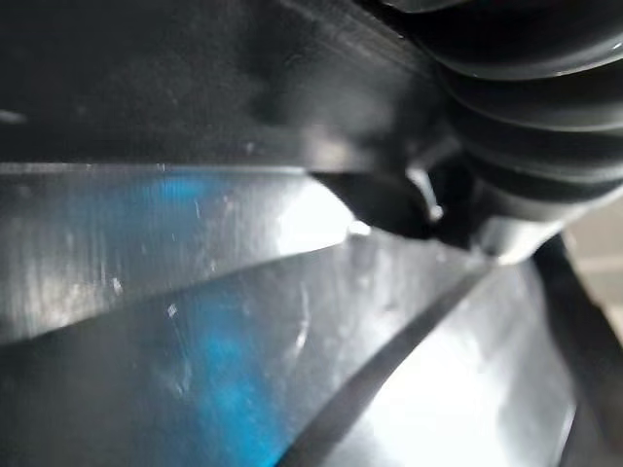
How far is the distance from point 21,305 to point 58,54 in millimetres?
60

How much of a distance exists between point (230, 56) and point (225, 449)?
108 millimetres

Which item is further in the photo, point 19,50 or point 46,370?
point 46,370

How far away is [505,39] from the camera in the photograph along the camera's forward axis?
0.152 feet

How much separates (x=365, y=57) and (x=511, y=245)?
0.383 feet

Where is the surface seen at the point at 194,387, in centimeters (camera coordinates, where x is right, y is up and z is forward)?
(-4.0, -4.6, 9.3)

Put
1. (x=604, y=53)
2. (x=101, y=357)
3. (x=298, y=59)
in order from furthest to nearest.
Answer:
1. (x=101, y=357)
2. (x=298, y=59)
3. (x=604, y=53)

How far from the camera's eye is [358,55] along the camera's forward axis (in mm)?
63

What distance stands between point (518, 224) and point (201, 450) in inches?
5.95

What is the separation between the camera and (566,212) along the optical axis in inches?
3.48

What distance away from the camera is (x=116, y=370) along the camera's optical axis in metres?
0.097

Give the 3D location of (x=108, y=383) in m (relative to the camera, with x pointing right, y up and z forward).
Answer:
(-0.084, -0.056, 0.117)

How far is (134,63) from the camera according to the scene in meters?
0.109

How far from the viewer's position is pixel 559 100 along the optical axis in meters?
0.054

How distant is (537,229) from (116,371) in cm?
16.5

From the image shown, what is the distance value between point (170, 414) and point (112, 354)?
0.086 ft

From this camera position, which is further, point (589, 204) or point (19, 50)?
point (589, 204)

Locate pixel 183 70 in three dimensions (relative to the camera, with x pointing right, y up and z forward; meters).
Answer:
(-0.054, 0.067, 0.116)

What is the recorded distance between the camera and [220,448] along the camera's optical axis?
0.093 metres

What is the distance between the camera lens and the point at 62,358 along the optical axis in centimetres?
8.1

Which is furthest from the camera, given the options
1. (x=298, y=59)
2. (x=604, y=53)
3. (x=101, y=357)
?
(x=101, y=357)

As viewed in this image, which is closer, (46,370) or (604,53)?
(604,53)

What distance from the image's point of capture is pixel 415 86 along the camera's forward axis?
0.079m
